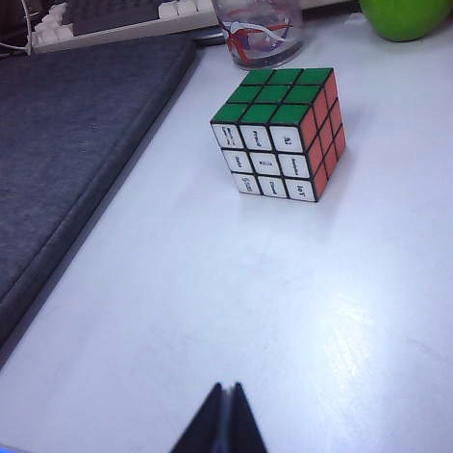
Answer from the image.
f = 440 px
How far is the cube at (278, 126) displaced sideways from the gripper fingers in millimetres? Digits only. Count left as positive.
-11
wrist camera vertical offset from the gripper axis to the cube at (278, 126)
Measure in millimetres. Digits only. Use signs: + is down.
-3
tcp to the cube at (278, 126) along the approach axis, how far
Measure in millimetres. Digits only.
163
